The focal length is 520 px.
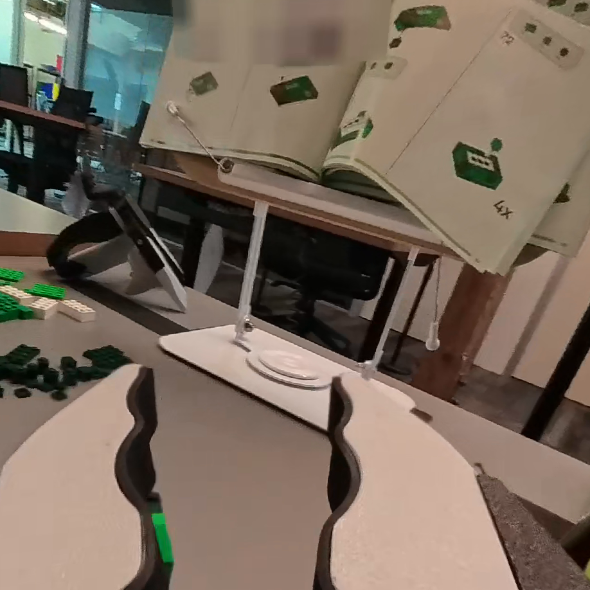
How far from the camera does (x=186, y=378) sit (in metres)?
0.427

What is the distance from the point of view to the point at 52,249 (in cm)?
60.1

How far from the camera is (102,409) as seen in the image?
0.101 meters

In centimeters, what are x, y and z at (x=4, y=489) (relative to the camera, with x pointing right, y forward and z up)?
(-4.9, 7.7, -3.2)

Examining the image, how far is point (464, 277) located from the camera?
2.495 metres

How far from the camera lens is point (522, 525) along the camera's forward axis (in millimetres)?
80

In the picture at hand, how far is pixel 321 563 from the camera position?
0.069 metres

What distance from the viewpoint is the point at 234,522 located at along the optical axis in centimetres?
25.6

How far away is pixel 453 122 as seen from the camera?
0.411 metres

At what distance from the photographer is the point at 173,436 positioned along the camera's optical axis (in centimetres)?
32.7
